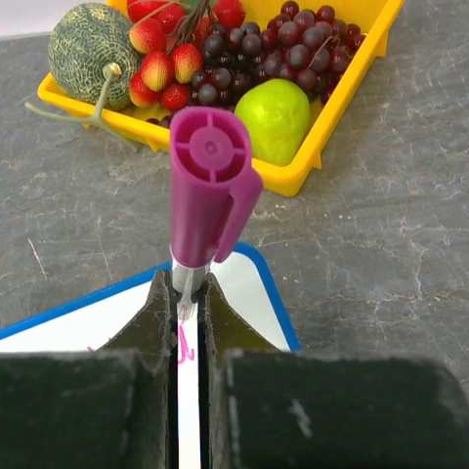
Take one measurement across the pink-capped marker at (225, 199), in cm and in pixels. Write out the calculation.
Physical size ≈ 1.4 cm
Edges: (171, 200), (257, 199)
Apparent size = √((257 - 171)² + (200 - 199)²) = 86 px
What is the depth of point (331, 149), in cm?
38.4
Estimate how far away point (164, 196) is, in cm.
43.0
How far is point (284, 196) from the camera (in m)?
0.379
